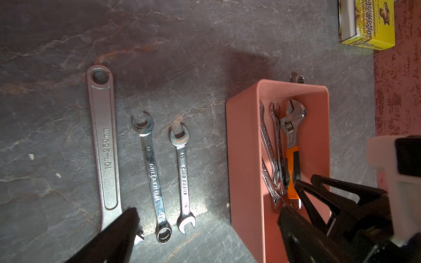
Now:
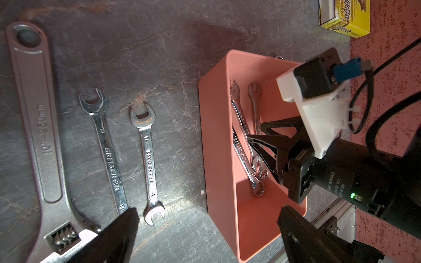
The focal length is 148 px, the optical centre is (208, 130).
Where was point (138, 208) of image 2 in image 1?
[173, 218]
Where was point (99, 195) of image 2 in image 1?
[143, 204]
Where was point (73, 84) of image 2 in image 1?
[128, 110]
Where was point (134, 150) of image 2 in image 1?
[171, 165]
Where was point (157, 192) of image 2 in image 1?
[189, 204]
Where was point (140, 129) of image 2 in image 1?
[177, 147]
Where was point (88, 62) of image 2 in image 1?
[139, 92]
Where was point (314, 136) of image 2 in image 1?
moved
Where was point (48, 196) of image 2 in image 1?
[107, 203]
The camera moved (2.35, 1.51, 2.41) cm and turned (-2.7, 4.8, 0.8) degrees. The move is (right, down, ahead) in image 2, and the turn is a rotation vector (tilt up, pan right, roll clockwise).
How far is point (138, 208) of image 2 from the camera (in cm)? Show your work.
Match in image 1: (173, 218)
Lens distortion: small, but non-square pixels can throw off triangulation
Estimated depth ≈ 19.4 cm
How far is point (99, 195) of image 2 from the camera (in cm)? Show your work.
Match in image 1: (143, 204)
Lens distortion: small
Without the rotation = (143, 204) rotated by (2.7, -4.8, -0.8) degrees = (130, 199)
Disparity in x = 130 - 99 = 31 px
Pixels from centre = 130 - 208 = -78 px
Depth = (focal length * move right - pixels from centre * move ahead) / disparity = (148 * 2.35 - (-78) * 2.41) / 31 = (347.8 - (-187.98)) / 31 = 535.78 / 31 = 17.3 cm
